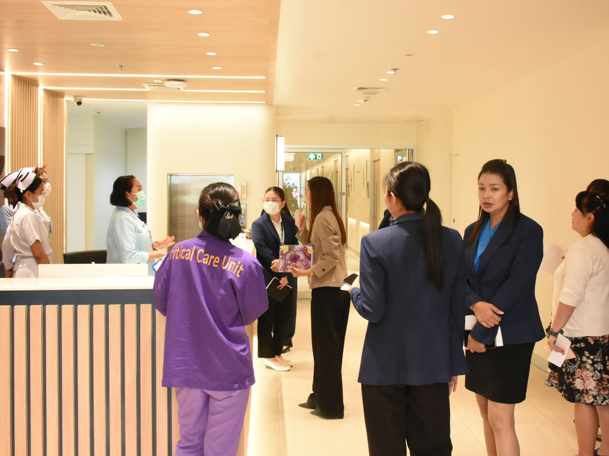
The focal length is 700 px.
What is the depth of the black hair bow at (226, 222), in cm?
290.0
